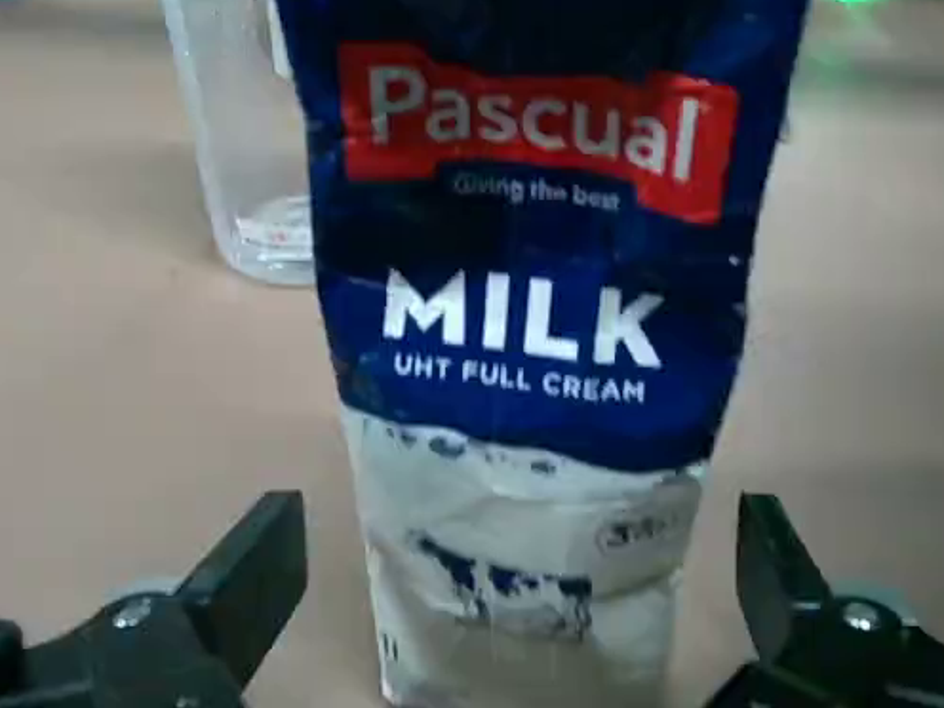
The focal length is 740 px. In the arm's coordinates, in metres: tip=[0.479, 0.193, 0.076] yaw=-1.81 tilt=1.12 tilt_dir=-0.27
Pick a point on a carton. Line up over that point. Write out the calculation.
Carton: at (533, 275)
Going straight down, the gripper lands at: (521, 690)
Gap right in the picture ~ 0.001 m
Gap up in the picture ~ -0.009 m, ignoring height (the point only appears above the landing spot because of the viewpoint)
Picture right, in the arm's axes = (cos(yaw), sin(yaw)) = (cos(-1.81), sin(-1.81)) = (-0.237, -0.972)
Picture up, in the arm's axes = (-sin(yaw), cos(yaw)) = (0.972, -0.237)
Move = gap right * picture right + gap up * picture up = 0.001 * (-0.237, -0.972) + (-0.009) * (0.972, -0.237) = (-0.009, 0.001) m
Goal = tip + move = (0.479, 0.193) + (-0.009, 0.001) = (0.470, 0.194) m
Length of the move = sqrt((-0.009)**2 + 0.001**2) = 0.009 m
Lined up already (within 0.02 m)? 0.009 < 0.02, so yes
